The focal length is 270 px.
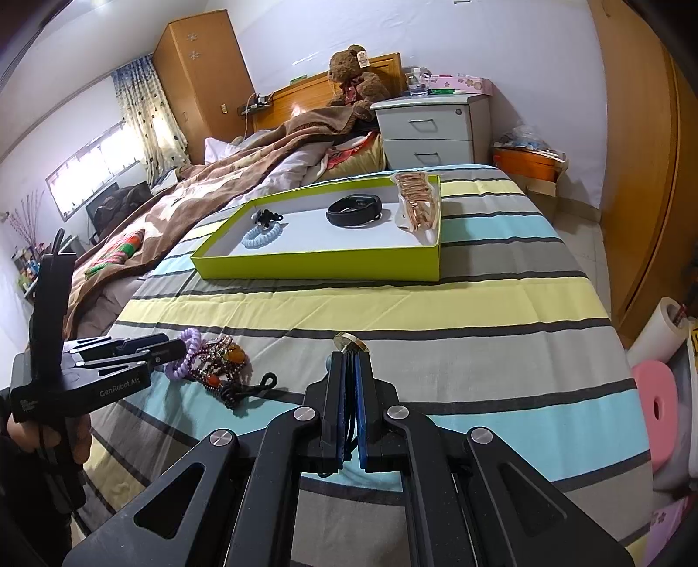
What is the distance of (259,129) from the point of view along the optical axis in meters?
1.932

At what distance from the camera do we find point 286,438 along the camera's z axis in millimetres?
64

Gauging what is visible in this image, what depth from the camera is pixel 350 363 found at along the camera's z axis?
114 millimetres

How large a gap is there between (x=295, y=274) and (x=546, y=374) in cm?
21.7

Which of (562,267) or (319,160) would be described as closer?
(562,267)

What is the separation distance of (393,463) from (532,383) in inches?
4.42

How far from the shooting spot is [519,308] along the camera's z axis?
0.162m

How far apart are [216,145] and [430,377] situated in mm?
2274

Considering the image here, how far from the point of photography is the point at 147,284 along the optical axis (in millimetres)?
359

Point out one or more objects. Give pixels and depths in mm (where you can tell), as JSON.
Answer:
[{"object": "pink foam roll", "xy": [657, 405]}, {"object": "gold charm", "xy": [350, 340], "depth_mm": 130}]

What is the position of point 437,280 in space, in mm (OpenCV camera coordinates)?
(71, -10, 203)

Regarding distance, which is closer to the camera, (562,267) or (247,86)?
(562,267)

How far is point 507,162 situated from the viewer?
904 millimetres

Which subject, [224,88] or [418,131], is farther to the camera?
[224,88]

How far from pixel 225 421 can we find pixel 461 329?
0.172 m

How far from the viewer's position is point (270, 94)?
5.352 feet

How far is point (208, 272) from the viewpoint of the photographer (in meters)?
0.287

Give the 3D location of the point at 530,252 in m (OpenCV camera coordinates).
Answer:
(0.163, -0.036, 0.197)
